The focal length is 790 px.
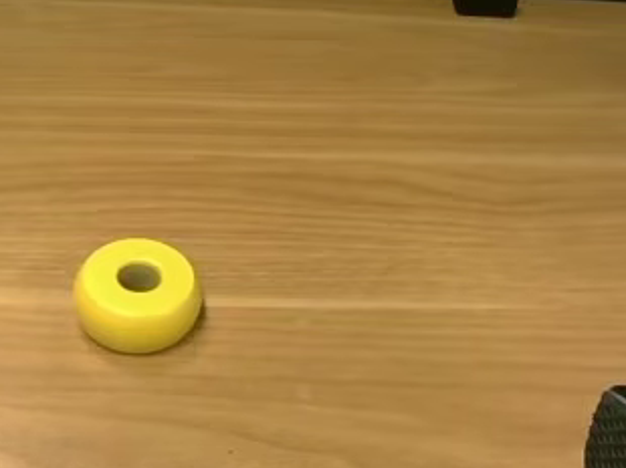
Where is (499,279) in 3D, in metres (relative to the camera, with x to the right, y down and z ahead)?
(0.080, 0.019, 0.362)

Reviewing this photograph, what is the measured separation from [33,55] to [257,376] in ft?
0.861

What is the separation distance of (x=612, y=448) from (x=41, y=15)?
0.482 meters

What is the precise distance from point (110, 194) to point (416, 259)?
5.59 inches

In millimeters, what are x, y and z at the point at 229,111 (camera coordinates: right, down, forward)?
(-47, -68, 433)

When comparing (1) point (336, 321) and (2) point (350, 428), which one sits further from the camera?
(1) point (336, 321)

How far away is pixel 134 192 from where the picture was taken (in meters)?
0.363

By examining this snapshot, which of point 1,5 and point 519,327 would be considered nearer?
point 519,327

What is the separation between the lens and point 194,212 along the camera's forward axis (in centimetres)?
35.9

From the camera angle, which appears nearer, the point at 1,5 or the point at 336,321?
the point at 336,321

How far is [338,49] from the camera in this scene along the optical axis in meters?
0.518

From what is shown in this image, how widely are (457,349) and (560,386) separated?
1.54 inches

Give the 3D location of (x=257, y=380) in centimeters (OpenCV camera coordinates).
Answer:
(-2.1, 5.3, 29.1)

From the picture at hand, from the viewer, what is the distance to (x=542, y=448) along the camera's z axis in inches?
11.55

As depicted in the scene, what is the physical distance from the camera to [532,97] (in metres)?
0.506

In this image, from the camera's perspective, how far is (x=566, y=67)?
21.65 inches

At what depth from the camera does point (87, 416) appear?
0.869 ft

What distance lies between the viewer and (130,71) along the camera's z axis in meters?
0.450

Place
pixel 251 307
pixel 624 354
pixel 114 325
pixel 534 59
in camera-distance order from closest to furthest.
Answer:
pixel 114 325
pixel 251 307
pixel 624 354
pixel 534 59

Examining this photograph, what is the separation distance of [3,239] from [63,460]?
113mm

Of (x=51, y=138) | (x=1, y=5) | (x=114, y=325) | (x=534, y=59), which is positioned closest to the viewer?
(x=114, y=325)

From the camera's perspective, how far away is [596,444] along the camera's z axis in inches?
3.42
